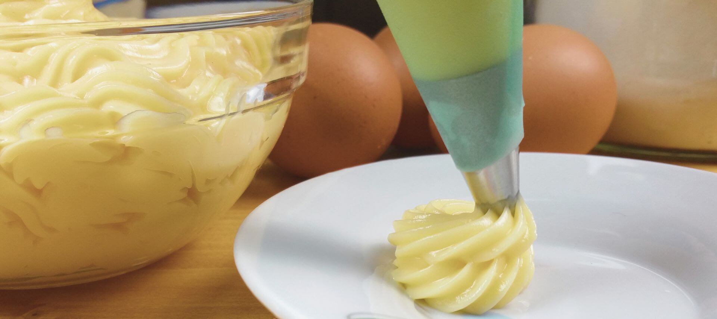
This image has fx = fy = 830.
(1) Would you mind estimating how wide the swirl of pastry cream near (463,255) is? No need to be exact. Say it as you would aloud.
Solution: three centimetres
(2) Any idea how wide the brown egg near (340,105) is? No need to be exact. Say it as you would aloud.
Solution: five centimetres
(3) Give the 3D distance separating the metal piping tip near (495,183) and the swirl of pastry cream near (463,255). No need to be exact. Say it as you would aloud.
Solution: two centimetres
(4) What is the depth value of the metal piping tip? No need to be exact. Say it as you would aloud.
Solution: twenty centimetres
(5) How far is the brown egg near (340,105) from me, looking through this camera? No need to be exact. Say it as you would aloud.
Solution: twenty-eight centimetres
